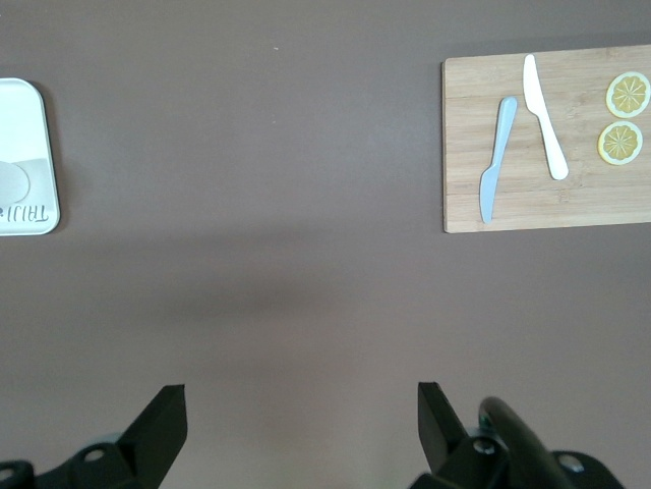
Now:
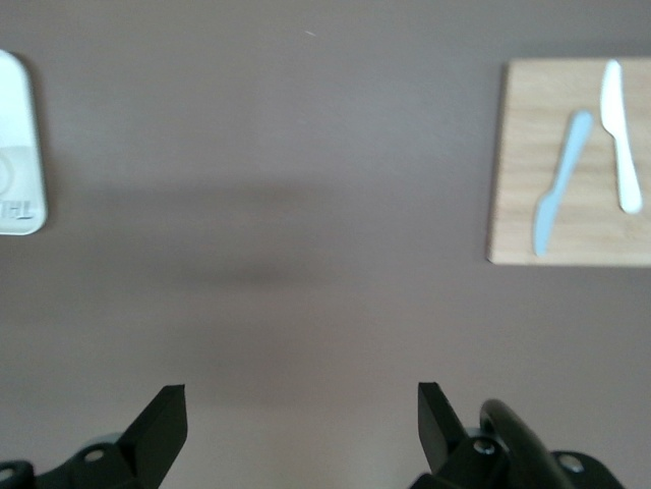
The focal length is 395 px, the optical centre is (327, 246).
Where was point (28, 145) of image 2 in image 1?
[43, 157]
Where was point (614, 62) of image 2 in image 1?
[531, 56]
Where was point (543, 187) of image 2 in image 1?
[484, 164]
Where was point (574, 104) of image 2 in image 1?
[501, 92]
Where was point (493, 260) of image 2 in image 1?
[449, 230]
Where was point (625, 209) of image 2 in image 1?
[555, 177]
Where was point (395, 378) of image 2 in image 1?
[373, 343]
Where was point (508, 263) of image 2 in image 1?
[461, 232]
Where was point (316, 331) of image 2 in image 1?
[300, 305]
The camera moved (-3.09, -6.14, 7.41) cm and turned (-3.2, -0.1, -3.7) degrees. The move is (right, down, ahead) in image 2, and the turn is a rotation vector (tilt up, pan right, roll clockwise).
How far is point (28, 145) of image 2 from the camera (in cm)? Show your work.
Match in image 1: (43, 157)
Lens distortion: small
Without the rotation = (43, 157) rotated by (3.2, 0.1, 3.7) degrees = (47, 115)
Parallax in y = 115 - 145 = -30 px
Pixels from centre = 115 - 246 = -131 px
Depth = (focal length * move down - pixels from centre * move ahead) / parallax = (395 * (-6.14) - (-131) * 7.41) / (-30) = (-2425.3 - (-970.71)) / (-30) = -1454.59 / (-30) = 48.5 cm
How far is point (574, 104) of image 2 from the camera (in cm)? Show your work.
Match in image 1: (501, 92)
Lens distortion: small
Without the rotation = (501, 92) rotated by (3.2, 0.1, 3.7) degrees = (516, 78)
Parallax in x = 516 - 574 = -58 px
Pixels from centre = 516 - 327 = 189 px
Depth = (focal length * move right - pixels from centre * move ahead) / parallax = (395 * (-3.09) - 189 * 7.41) / (-58) = (-1220.55 - 1400.49) / (-58) = -2621.04 / (-58) = 45.2 cm
